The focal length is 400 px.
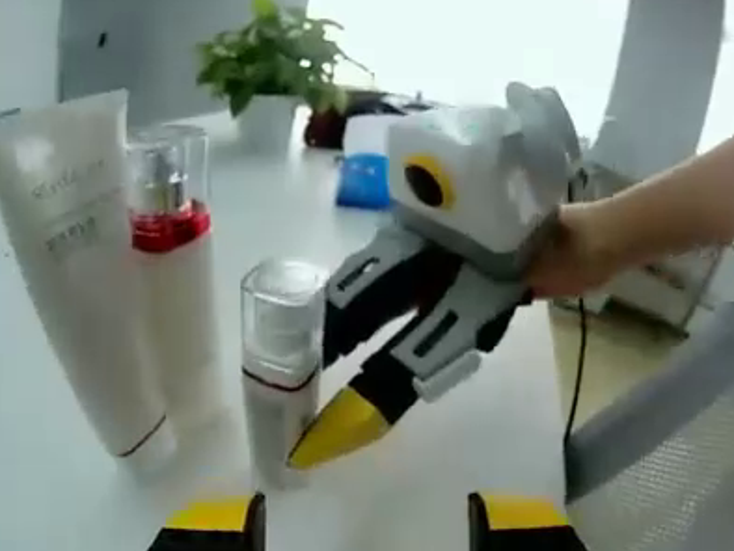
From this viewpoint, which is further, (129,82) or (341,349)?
(129,82)

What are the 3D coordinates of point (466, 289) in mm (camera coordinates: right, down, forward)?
(46, 6, 180)

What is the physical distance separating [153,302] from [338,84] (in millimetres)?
849

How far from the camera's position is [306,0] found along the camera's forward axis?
6.310 feet

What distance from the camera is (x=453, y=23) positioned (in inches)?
71.81

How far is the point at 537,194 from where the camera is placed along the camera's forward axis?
15.3 cm

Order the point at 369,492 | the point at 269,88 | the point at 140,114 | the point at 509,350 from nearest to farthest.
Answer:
the point at 369,492 < the point at 509,350 < the point at 269,88 < the point at 140,114

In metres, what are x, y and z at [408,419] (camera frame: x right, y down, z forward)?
(0.028, 0.093, 0.243)

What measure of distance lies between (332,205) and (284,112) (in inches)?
14.94

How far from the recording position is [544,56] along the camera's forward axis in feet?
5.702

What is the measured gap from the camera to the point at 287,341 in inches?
5.52

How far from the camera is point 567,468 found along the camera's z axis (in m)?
0.233

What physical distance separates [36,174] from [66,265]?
0.110 ft

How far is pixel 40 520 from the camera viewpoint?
124mm

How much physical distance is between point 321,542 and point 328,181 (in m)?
0.585

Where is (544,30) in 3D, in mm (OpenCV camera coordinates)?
(946, -1348, 1668)

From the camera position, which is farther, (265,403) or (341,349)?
(341,349)

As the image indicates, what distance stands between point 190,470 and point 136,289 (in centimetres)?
10.9

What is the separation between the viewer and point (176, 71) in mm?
2200

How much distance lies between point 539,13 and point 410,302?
2218 mm

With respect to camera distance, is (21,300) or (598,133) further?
(598,133)

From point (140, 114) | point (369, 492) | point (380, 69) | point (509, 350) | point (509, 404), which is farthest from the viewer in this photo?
point (140, 114)

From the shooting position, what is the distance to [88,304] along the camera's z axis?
0.381ft
